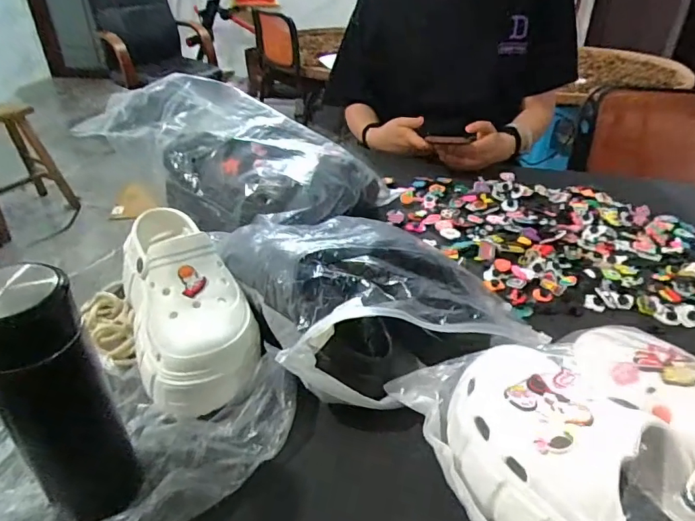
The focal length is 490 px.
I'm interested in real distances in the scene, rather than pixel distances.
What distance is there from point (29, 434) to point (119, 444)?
0.069m

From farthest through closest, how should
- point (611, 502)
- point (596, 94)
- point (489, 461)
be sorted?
point (596, 94) → point (489, 461) → point (611, 502)

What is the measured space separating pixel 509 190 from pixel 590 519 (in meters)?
0.611

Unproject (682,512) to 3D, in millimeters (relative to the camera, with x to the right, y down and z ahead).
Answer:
(180, 136, 263)

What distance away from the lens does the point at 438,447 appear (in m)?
0.381

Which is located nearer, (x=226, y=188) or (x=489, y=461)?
(x=489, y=461)

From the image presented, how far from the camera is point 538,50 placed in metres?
1.050

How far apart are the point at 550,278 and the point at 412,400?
11.65 inches

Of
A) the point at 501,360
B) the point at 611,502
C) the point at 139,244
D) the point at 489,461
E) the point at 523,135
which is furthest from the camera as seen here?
the point at 523,135

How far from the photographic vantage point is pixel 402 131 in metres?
0.956

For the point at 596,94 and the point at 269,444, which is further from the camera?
the point at 596,94

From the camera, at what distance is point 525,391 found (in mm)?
365

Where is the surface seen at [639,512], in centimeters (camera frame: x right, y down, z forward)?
(16.2, 14.0, 27.1)

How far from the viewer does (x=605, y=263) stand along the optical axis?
2.124ft

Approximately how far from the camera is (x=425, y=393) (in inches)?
16.47

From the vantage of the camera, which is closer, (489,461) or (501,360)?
(489,461)

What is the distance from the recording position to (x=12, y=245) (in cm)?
207.4

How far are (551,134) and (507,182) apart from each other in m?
0.780

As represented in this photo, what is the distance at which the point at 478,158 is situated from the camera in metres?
0.868

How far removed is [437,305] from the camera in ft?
1.452

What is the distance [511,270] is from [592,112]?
111.2cm

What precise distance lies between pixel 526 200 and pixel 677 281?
0.819 ft

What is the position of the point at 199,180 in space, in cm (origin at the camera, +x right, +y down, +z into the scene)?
(-20.7, -11.2, 68.0)
